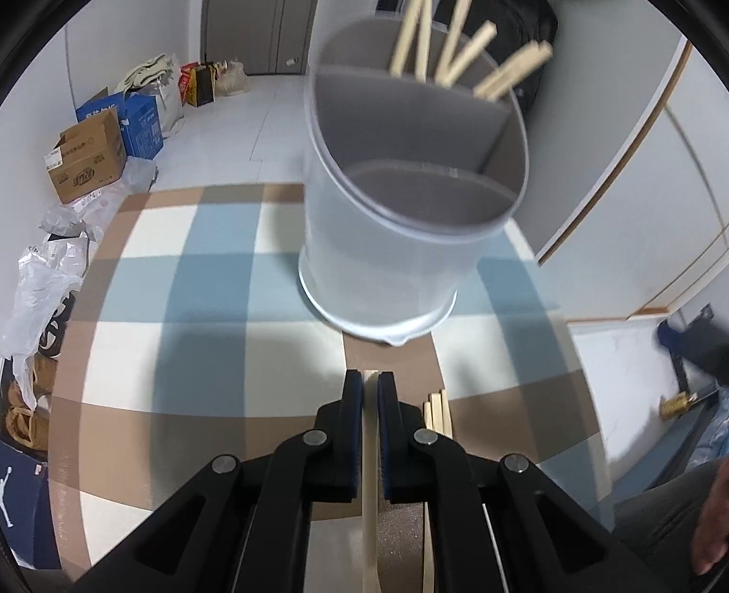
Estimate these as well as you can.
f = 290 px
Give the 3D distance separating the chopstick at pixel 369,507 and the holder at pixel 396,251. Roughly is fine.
about 11 cm

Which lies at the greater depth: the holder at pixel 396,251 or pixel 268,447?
pixel 268,447

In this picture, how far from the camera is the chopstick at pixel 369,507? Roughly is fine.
about 10 cm

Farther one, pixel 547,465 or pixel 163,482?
pixel 547,465

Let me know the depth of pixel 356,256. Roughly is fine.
about 13 cm

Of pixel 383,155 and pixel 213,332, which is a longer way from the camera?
pixel 213,332

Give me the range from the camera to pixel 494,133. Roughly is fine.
about 13 cm

